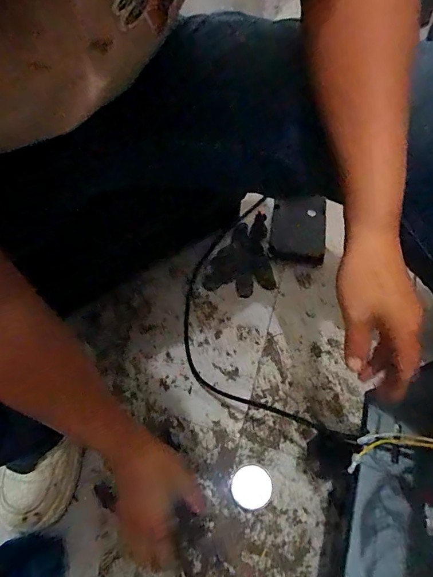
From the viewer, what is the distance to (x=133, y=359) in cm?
60.9

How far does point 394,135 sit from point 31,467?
20.41 inches

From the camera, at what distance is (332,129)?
314mm

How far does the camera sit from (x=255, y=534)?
504 millimetres

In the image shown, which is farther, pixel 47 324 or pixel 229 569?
pixel 229 569

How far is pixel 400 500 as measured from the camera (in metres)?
0.415

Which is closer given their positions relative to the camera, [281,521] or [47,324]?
[47,324]

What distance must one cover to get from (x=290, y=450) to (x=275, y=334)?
17.7 centimetres

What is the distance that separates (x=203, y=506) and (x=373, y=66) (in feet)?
1.714

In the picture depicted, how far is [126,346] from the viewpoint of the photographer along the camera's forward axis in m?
0.616

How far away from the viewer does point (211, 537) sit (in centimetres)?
50.1

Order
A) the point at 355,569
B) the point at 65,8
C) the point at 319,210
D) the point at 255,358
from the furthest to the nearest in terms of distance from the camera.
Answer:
the point at 319,210
the point at 255,358
the point at 355,569
the point at 65,8

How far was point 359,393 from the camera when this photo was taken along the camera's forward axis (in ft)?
1.931

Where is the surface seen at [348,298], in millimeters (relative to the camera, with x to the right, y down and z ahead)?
(104, 8, 310)

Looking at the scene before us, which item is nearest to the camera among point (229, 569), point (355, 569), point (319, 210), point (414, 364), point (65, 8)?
point (65, 8)

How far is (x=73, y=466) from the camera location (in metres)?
0.516

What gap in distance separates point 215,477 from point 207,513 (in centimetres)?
4.3

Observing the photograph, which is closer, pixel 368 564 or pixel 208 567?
pixel 368 564

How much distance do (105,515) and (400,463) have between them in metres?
0.376

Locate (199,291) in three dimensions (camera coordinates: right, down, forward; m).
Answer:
(-0.030, 0.005, 0.671)

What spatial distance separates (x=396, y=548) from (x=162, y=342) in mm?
398

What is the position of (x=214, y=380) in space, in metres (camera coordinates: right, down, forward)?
(-0.003, 0.141, 0.597)

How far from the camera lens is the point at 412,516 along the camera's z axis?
0.406m
